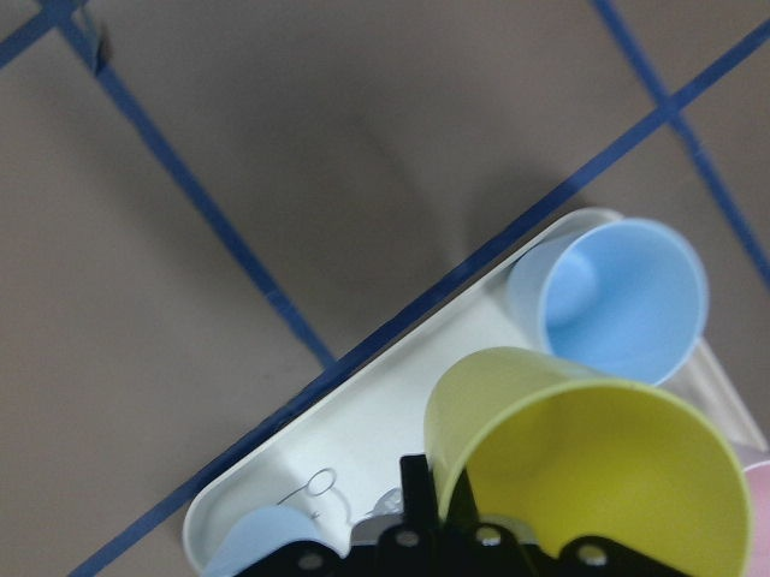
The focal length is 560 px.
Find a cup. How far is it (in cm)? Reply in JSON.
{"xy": [610, 297], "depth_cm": 31.6}
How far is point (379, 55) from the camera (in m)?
0.313
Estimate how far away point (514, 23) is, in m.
0.317
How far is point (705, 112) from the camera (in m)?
0.334
